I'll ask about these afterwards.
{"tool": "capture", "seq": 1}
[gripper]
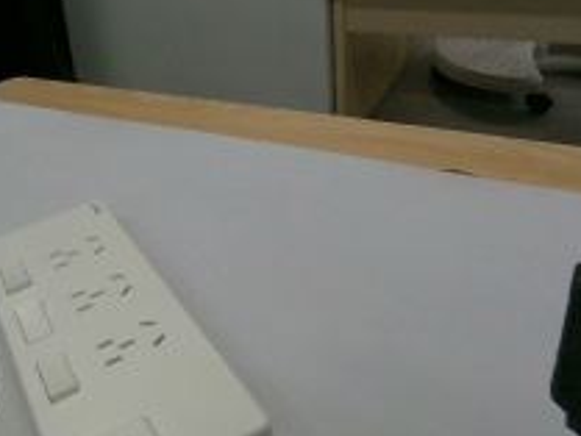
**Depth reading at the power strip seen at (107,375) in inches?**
10.3 inches

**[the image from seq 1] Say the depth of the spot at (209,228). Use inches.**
15.6 inches

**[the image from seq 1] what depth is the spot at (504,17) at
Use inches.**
55.6 inches

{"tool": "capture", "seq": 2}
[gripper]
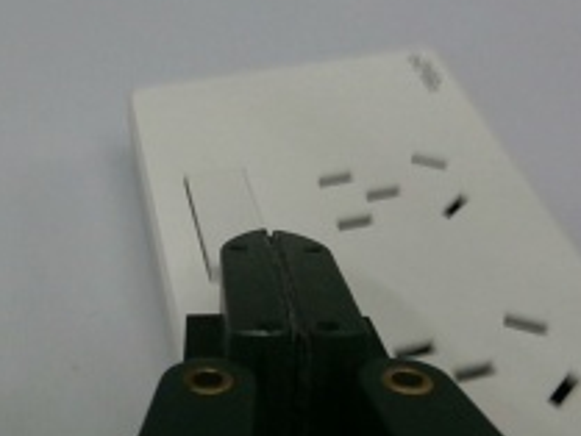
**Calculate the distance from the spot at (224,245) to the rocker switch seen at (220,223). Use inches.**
0.6 inches

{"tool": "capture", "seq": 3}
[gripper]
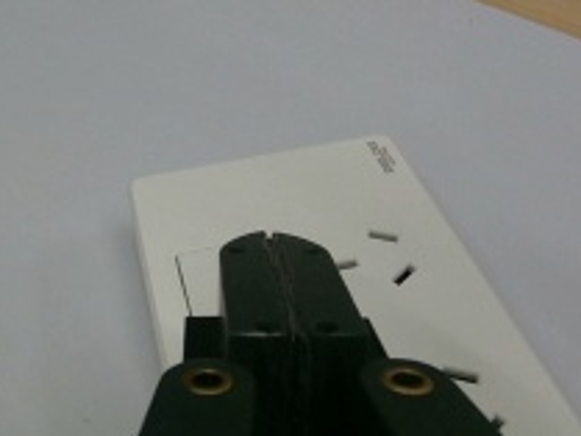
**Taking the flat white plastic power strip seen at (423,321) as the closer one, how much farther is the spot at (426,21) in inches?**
5.8 inches

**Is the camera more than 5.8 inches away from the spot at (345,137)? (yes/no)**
Yes

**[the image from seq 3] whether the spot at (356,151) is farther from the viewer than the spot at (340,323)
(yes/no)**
Yes

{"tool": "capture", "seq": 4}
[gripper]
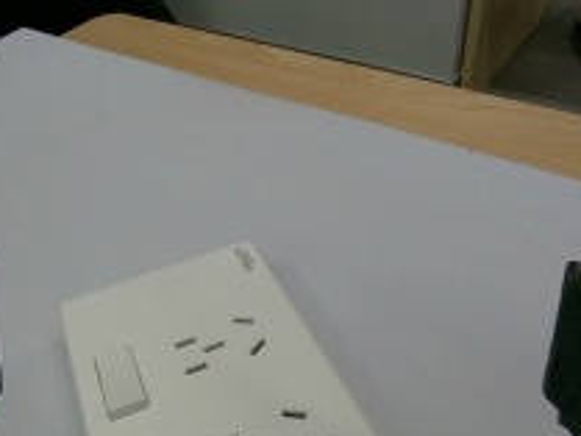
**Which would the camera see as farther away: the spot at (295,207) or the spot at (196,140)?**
The spot at (196,140)

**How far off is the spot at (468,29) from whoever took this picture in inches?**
56.3 inches

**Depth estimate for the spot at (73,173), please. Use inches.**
13.6 inches

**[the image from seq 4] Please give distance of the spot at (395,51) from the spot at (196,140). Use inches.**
49.7 inches

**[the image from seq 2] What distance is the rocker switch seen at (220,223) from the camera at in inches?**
5.0 inches

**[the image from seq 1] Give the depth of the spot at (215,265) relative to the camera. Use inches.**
14.3 inches

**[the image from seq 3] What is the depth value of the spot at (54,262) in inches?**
7.3 inches

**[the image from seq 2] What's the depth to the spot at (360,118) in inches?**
6.0 inches

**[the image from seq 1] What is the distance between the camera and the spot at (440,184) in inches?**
16.6 inches

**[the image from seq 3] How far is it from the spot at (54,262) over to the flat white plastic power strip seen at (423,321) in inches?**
4.5 inches

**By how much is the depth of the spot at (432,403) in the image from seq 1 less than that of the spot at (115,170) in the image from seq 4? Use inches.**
2.7 inches

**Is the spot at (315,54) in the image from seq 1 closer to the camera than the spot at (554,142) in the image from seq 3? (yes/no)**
No

